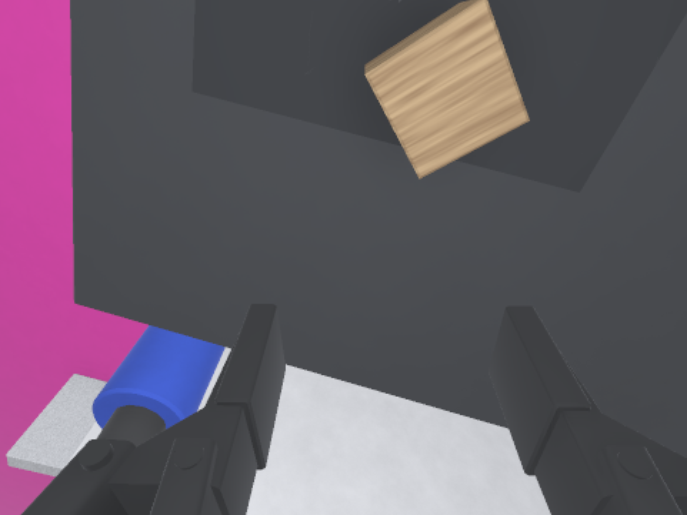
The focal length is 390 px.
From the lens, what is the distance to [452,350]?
325mm

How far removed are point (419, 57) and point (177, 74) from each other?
0.144 meters

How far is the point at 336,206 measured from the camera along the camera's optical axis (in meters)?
0.263

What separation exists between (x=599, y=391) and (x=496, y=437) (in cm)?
42.9

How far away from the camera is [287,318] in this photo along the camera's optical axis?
1.039 feet

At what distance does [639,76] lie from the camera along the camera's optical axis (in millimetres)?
214

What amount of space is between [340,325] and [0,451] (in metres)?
2.628

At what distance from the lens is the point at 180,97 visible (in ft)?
0.762

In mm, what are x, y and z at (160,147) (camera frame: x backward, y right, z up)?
(-249, -118, 70)

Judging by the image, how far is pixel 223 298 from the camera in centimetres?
30.9

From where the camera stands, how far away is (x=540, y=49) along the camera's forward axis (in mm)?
210

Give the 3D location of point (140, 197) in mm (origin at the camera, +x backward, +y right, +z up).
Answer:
(-267, -141, 41)

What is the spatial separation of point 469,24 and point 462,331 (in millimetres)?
225

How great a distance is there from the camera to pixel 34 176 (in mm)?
1204

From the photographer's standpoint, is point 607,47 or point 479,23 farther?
point 607,47

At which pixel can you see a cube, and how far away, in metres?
(449, 87), 0.171 metres
